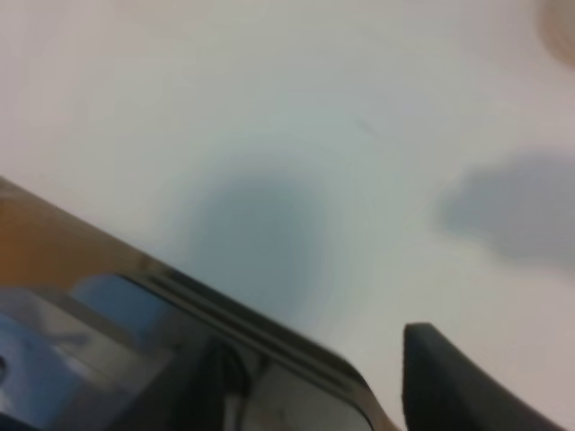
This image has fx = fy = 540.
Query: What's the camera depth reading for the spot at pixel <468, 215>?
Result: 0.315 metres.
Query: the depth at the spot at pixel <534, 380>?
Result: 0.298 metres.
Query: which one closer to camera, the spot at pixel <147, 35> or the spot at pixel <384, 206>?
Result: The spot at pixel <384, 206>.
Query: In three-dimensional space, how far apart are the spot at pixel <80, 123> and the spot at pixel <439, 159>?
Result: 0.249 metres.
